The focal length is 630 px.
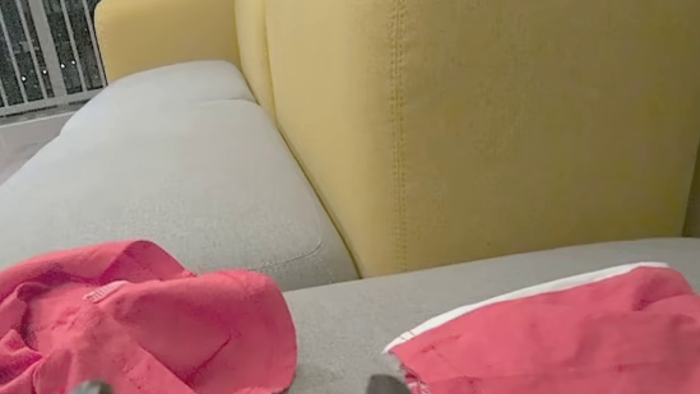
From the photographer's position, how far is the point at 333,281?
63.7 cm

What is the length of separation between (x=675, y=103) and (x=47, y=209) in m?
0.683

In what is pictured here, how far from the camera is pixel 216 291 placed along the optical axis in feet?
1.022

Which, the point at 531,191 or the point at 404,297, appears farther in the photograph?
the point at 531,191

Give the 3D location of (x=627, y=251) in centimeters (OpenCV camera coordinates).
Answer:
(20.1, 4.3, 50.5)

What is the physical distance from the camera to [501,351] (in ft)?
0.877

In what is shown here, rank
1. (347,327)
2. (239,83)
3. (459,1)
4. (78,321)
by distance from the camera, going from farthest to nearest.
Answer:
(239,83), (459,1), (347,327), (78,321)

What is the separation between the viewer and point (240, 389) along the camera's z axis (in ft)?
1.004

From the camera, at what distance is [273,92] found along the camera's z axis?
1.393 m

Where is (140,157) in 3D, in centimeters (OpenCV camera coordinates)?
(-33.2, -6.5, 100.5)

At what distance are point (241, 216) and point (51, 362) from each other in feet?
1.433

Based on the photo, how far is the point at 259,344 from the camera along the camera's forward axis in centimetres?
32.1

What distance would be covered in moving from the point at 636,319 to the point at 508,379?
0.066 metres

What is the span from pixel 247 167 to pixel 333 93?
0.222 meters

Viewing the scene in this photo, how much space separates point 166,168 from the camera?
904 millimetres

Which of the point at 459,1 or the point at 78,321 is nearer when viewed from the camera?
the point at 78,321

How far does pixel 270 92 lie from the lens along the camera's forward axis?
1.430 meters

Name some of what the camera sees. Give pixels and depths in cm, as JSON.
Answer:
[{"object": "yellow backrest", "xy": [496, 50], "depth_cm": 53.6}]
